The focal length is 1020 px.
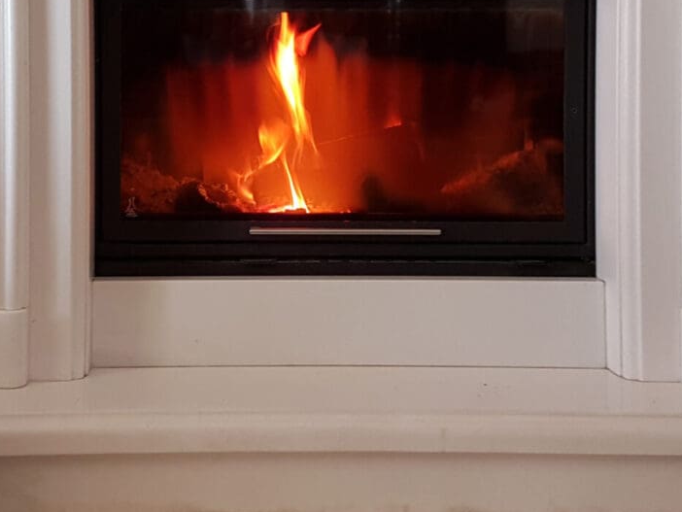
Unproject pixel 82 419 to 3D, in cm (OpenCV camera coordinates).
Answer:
(-42, 26, 166)

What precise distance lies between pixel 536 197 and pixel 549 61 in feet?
0.89

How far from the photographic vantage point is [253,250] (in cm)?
199

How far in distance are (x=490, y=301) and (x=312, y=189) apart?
16.3 inches

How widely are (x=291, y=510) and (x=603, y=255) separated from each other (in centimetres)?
77

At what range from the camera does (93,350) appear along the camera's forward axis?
1929mm

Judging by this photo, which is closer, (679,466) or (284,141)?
(679,466)

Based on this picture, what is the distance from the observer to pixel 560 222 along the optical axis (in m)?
2.01

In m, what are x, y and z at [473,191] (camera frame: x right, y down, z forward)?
(0.27, -0.13, 2.05)

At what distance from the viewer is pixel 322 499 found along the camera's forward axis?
1697 millimetres

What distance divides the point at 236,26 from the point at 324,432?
2.71 ft

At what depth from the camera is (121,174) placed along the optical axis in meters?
2.00

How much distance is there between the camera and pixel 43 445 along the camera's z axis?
1.63 m

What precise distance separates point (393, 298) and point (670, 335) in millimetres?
508

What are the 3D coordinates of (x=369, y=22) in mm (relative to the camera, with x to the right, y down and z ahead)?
(57, -465, 2006)

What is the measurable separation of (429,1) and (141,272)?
778 millimetres

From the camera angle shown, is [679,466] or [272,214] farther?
[272,214]

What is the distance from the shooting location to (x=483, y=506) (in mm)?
1695

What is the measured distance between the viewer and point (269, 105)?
79.8 inches

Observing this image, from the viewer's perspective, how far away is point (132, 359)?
1941mm
